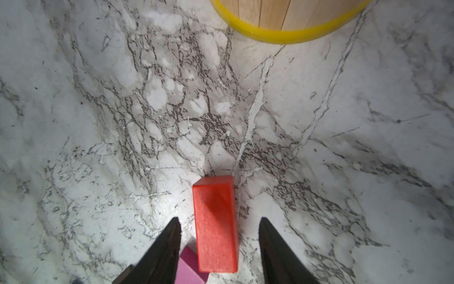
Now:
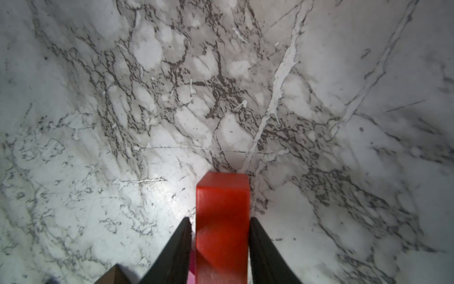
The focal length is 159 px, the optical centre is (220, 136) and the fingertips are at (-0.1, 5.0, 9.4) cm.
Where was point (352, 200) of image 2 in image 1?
[313, 205]
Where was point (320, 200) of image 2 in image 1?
[289, 206]
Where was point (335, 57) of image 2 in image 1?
[291, 98]
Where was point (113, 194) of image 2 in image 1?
[129, 206]
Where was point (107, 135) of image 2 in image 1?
[125, 160]
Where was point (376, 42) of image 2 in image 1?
[320, 86]
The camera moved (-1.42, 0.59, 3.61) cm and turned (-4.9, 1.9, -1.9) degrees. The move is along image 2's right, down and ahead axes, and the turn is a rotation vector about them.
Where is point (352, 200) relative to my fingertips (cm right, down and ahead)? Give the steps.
Same point in image 1: (313, 205)
Lens distortion: small
Without the rotation = (313, 205) rotated by (4.9, -1.9, 1.9) degrees = (301, 191)
Disparity in x = 301 - 352 = -51 px
Pixels from centre = 301 - 220 = 81 px
Depth = (focal length × move right - pixels from centre × move ahead) / disparity = (159 × (-1.42) - 81 × 3.61) / (-51) = (-225.78 - 292.41) / (-51) = -518.19 / (-51) = 10.2 cm
Right of the camera ≈ 8.5 cm
Down from the camera ≈ 3.8 cm
Offset = (right, down, depth) - fingertips = (8.5, 3.8, 10.2) - (-0.1, 5.0, 9.4) = (8.6, -1.2, 0.8) cm
Would closing now pinch that exact spot? no
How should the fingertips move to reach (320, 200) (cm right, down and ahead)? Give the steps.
Same point in image 1: (289, 206)
Lens distortion: small
Without the rotation = (289, 206) rotated by (4.9, -1.9, 1.9) degrees = (279, 192)
Disparity in x = 279 - 320 = -41 px
Pixels from centre = 279 - 220 = 59 px
Depth = (focal length × move right - pixels from centre × move ahead) / disparity = (159 × (-1.42) - 59 × 3.61) / (-41) = (-225.78 - 212.99) / (-41) = -438.77 / (-41) = 10.7 cm
Right of the camera ≈ 6.7 cm
Down from the camera ≈ 4.0 cm
Offset = (right, down, depth) - fingertips = (6.7, 4.0, 10.7) - (-0.1, 5.0, 9.4) = (6.8, -1.0, 1.3) cm
Would closing now pinch that exact spot? no
